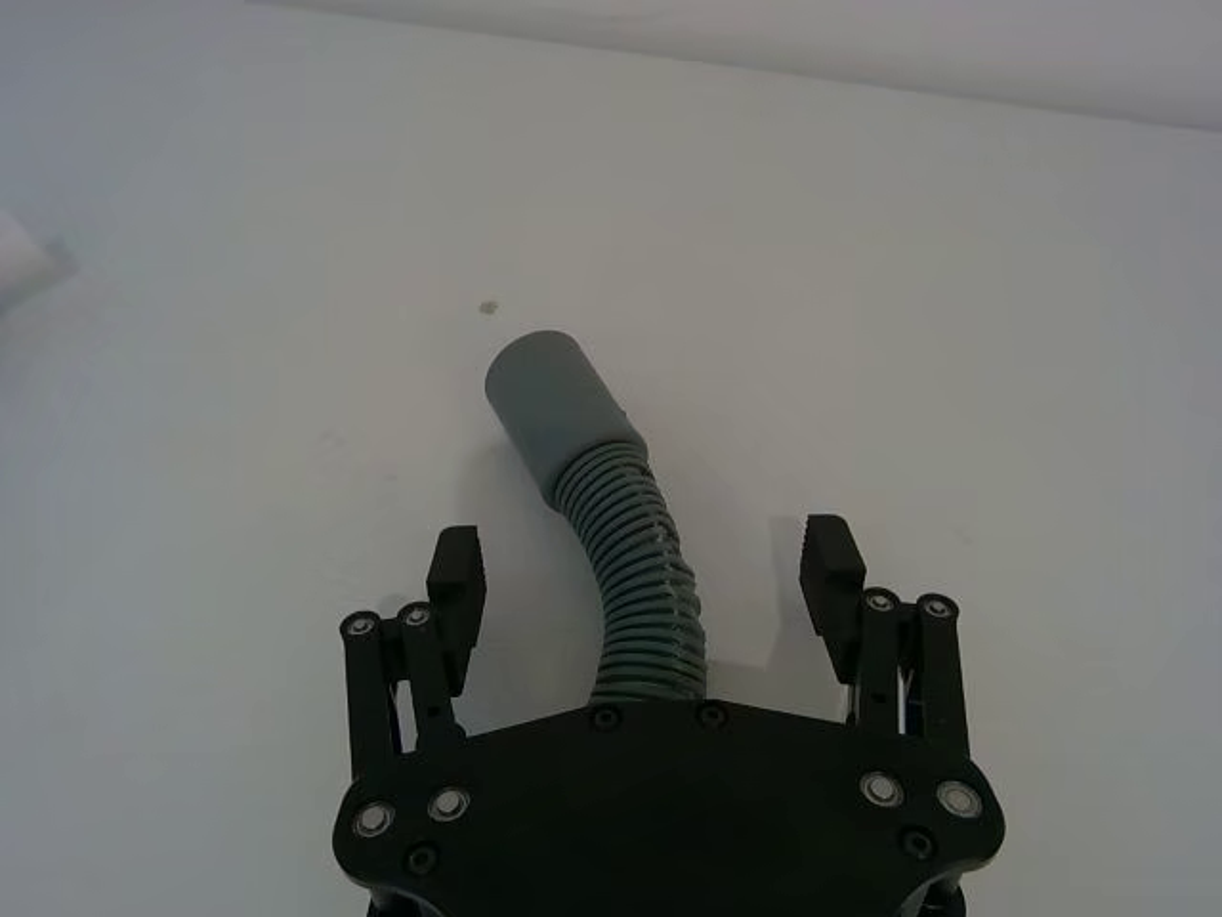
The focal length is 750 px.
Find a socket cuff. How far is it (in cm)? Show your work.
Pixel: (545, 390)
Opposite edges: (511, 437), (603, 384)
Size in pixels = √((603 - 511)² + (437 - 384)²) = 106 px
Real size ≈ 2.5 cm
Distance from the camera = focal length · real size / size in pixels = 750 · 2.5 / 106 = 17.7 cm
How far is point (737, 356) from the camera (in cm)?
20.9
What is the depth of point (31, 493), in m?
0.19
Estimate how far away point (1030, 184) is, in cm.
24.7
